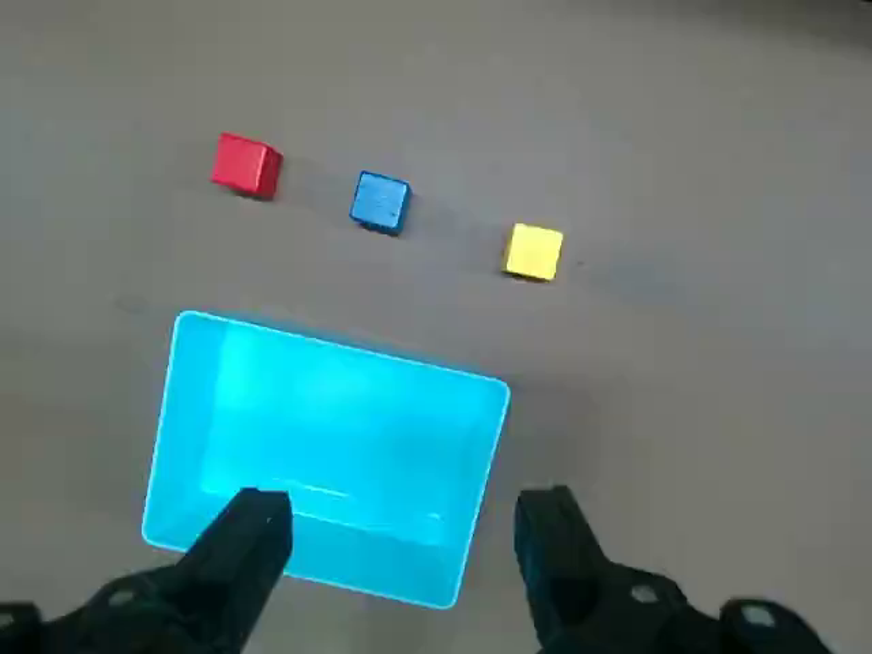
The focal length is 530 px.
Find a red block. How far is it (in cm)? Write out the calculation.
Location: (247, 166)
Edge pixels: (240, 191), (254, 141)
Span in the image = √((254 − 240)² + (191 − 141)²) = 52 px
Real span ≈ 5.1 cm
Depth = focal length × real span / span in the image = 530 × 5.1 / 52 = 52.0 cm
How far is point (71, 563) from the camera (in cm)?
63.0
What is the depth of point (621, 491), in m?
0.61
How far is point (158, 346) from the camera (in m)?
0.59
